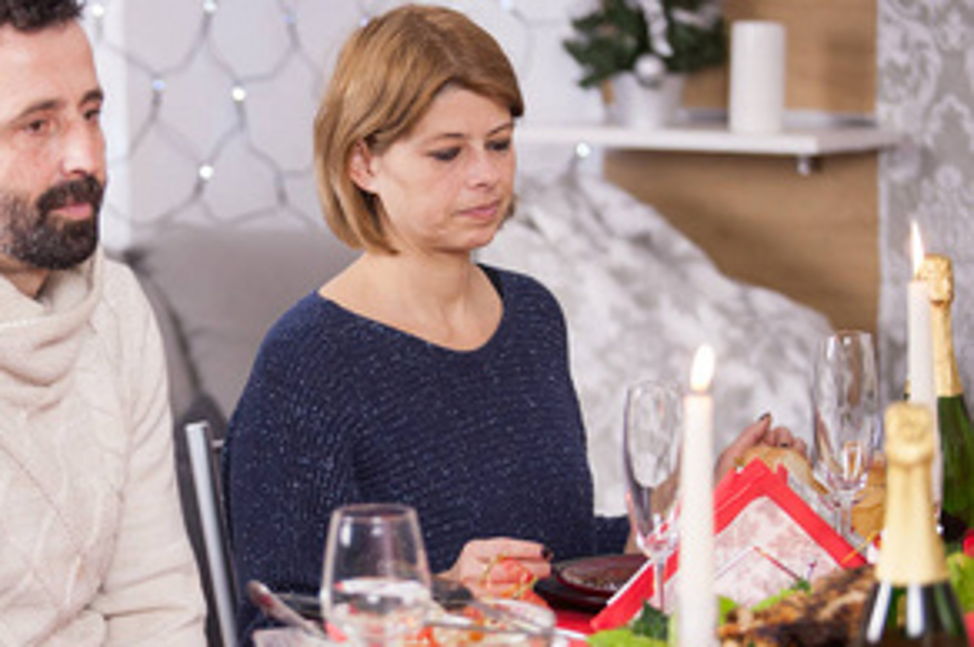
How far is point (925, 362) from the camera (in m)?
2.968
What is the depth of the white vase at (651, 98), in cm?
505.9
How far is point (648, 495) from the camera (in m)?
2.781
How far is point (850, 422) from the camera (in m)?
3.133
